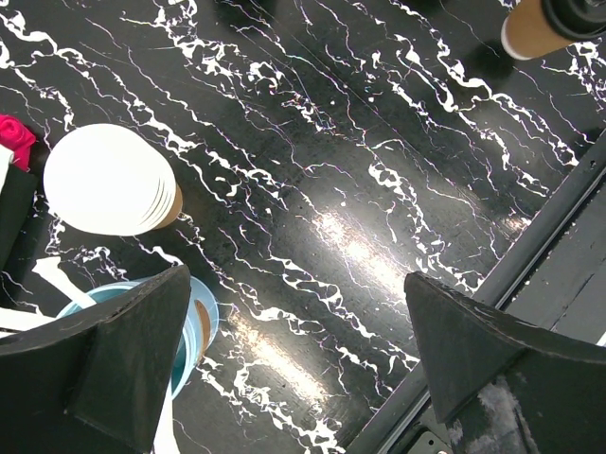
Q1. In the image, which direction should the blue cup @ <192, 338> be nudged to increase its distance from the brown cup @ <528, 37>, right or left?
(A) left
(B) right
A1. (A) left

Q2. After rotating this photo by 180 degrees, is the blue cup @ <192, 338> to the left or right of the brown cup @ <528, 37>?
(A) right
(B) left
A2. (A) right

